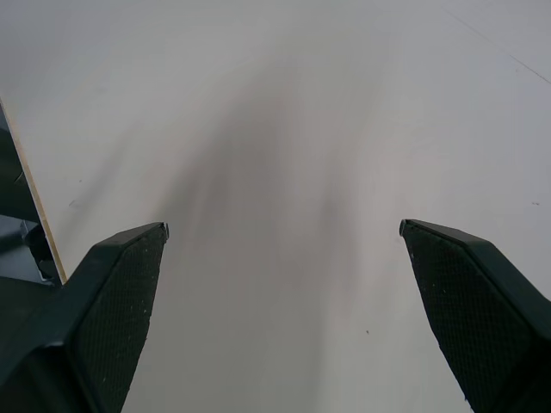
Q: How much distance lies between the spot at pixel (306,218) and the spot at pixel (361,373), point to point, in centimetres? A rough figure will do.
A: It's about 8 cm.
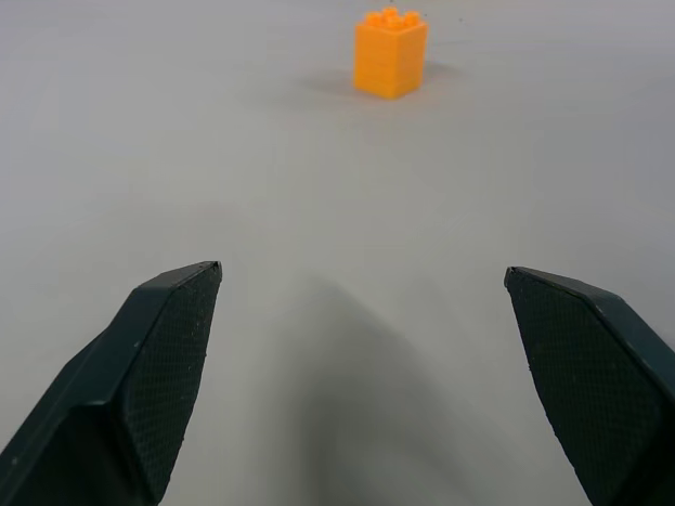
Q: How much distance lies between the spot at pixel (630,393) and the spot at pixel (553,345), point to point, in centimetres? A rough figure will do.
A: It's about 2 cm.
